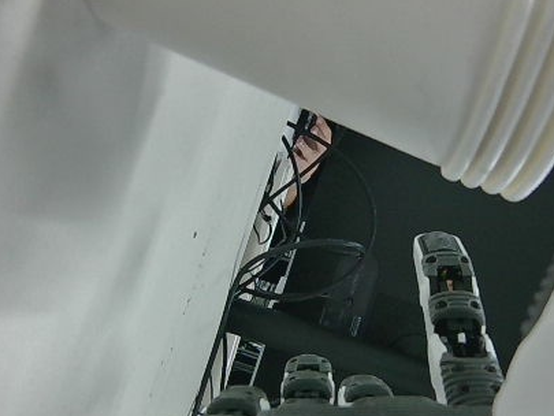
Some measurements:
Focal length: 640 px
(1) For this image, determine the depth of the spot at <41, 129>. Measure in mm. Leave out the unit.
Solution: 158
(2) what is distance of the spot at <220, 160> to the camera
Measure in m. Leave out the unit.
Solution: 0.34
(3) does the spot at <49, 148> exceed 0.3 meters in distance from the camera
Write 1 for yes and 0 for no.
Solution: 0
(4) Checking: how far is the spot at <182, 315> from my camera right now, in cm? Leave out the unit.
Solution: 38
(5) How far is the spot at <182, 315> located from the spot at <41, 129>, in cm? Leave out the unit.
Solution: 23
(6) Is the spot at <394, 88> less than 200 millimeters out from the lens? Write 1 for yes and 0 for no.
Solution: 1
